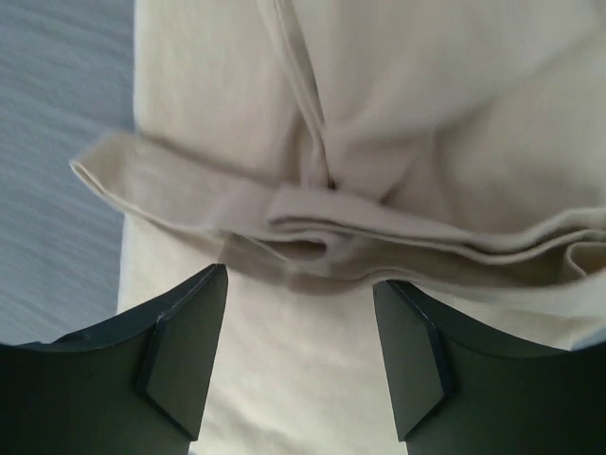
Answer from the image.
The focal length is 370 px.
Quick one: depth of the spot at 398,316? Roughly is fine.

Roughly 108mm.

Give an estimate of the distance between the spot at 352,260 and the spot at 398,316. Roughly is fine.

I'd say 40mm.

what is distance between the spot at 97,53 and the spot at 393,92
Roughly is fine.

About 146mm.

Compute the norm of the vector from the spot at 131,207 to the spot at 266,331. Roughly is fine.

I'd say 84mm.

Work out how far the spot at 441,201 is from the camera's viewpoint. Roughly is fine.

About 139mm from the camera.

